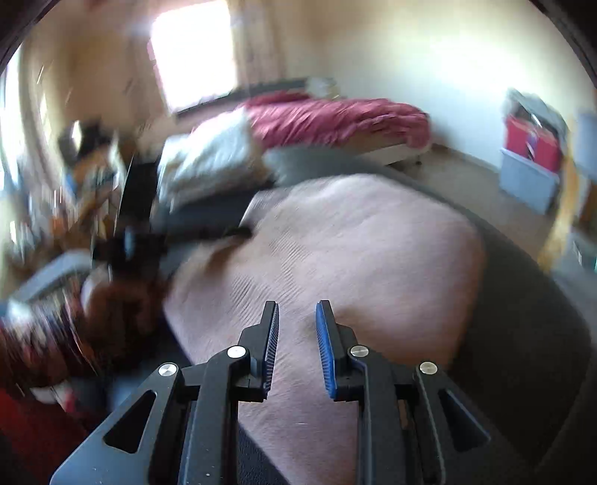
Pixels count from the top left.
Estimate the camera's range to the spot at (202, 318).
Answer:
Around 15.3 centimetres
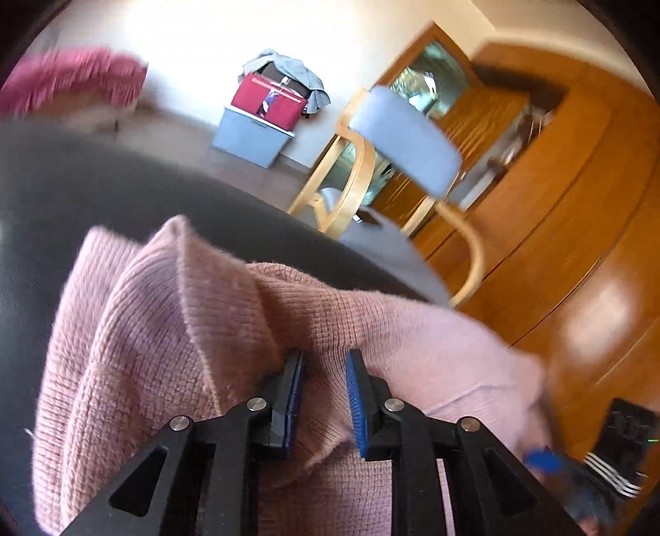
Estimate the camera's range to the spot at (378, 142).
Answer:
Around 71.8 centimetres
